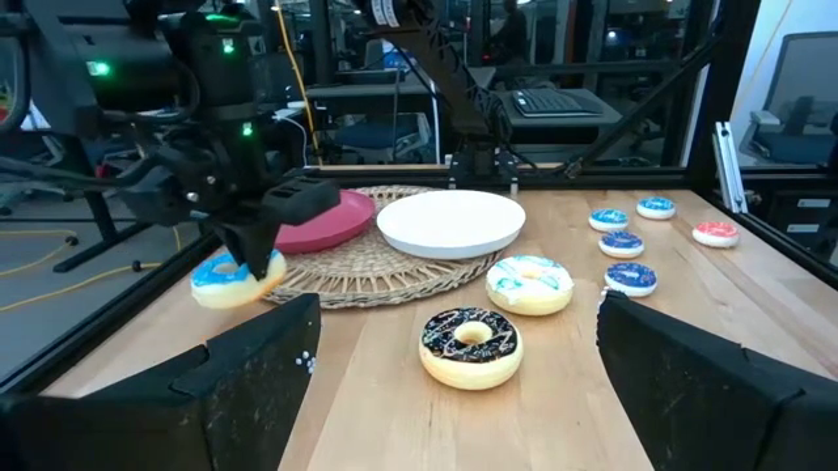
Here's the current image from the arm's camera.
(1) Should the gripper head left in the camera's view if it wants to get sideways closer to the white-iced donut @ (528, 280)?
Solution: no
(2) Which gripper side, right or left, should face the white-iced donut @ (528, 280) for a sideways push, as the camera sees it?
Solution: right
